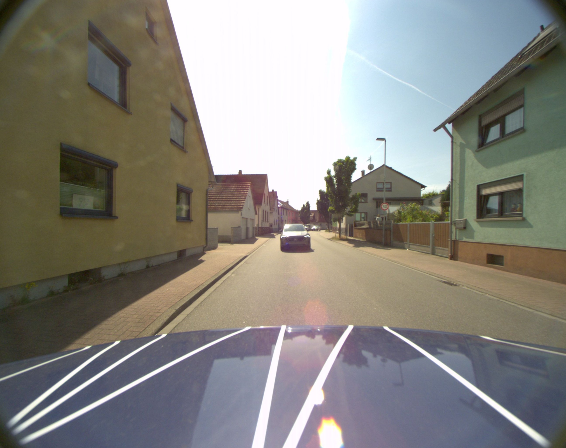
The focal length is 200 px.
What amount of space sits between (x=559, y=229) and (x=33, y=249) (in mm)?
11479

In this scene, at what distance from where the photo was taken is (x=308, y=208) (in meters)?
66.0

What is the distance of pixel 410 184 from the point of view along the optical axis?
2740 centimetres

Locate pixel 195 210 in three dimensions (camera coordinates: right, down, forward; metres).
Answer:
(-3.98, -0.72, 8.96)

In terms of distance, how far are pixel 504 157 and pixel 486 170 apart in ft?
2.25

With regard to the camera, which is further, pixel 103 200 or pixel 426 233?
pixel 426 233

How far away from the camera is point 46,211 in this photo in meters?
3.71

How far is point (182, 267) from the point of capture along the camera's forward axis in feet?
23.1

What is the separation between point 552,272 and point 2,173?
11705 millimetres

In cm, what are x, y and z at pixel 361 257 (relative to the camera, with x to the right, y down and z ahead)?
(420, 168, 1082)

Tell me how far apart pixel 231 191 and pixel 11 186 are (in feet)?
52.9

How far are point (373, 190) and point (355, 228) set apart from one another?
8902mm

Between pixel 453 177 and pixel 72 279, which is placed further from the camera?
pixel 453 177

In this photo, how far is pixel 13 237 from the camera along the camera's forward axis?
3.16 meters

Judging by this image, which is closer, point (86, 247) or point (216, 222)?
point (86, 247)

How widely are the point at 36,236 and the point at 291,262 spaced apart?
24.0 ft

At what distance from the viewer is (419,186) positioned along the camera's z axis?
27226 millimetres

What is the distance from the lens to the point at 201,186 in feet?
31.0

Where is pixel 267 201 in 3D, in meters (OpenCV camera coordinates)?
(-2.75, -4.11, 33.28)

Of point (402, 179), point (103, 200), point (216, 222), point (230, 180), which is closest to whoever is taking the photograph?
point (103, 200)

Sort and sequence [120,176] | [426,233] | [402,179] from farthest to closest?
[402,179]
[426,233]
[120,176]

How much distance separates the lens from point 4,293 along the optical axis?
3064mm

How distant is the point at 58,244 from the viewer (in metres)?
3.76
